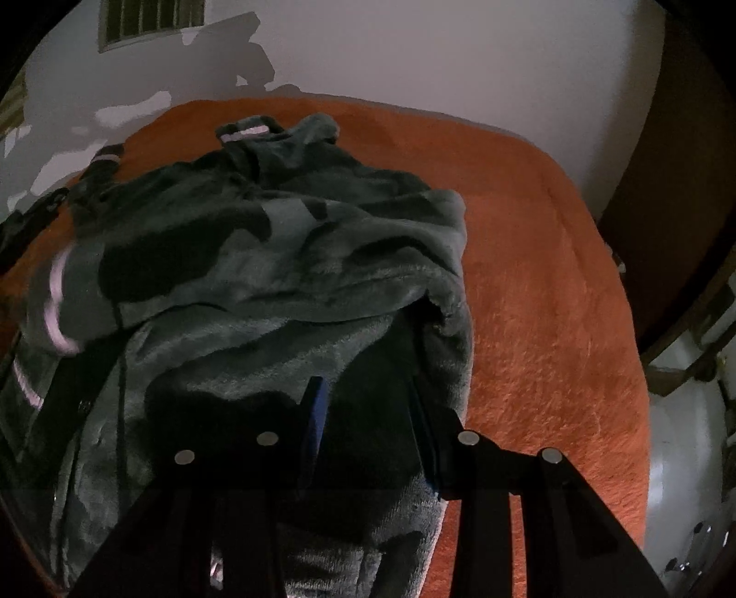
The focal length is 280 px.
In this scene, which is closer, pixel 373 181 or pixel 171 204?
pixel 171 204

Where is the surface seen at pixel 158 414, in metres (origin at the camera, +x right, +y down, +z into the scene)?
(-0.140, 0.069, 0.143)

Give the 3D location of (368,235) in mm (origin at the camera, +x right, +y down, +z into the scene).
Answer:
(1, -57, 210)

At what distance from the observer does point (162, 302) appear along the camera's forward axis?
0.574 feet

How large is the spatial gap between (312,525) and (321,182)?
0.314 metres

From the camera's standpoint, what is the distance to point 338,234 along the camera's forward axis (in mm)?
210

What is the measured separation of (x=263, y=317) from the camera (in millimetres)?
188

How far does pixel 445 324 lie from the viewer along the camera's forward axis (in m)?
0.189

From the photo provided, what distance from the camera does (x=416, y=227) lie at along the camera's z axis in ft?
0.706

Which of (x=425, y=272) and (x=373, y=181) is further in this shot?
(x=373, y=181)

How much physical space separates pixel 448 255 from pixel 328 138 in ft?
0.859

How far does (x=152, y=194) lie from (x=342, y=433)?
315 millimetres

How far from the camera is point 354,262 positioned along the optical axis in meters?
0.206

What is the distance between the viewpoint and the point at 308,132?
327mm

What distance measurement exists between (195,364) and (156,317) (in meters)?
0.055

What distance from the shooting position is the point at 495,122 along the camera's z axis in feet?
2.244

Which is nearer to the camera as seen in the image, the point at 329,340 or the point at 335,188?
the point at 329,340
